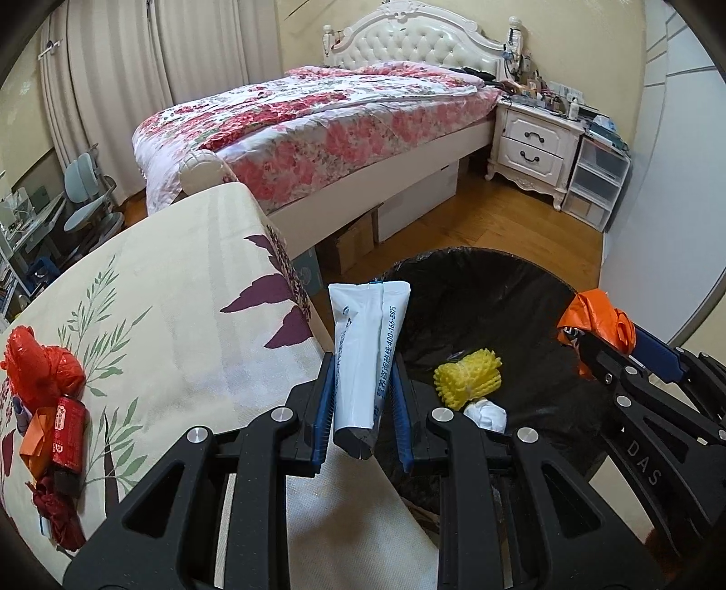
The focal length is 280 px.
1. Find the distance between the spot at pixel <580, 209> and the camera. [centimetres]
approximately 128.9 centimetres
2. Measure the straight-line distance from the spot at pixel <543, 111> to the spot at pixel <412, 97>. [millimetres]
approximately 974 millimetres
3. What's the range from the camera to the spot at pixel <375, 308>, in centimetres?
approximately 12.4 centimetres
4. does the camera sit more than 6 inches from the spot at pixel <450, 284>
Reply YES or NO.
YES
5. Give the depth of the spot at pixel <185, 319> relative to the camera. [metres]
approximately 0.165 metres
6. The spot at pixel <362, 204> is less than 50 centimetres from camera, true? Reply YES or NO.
NO
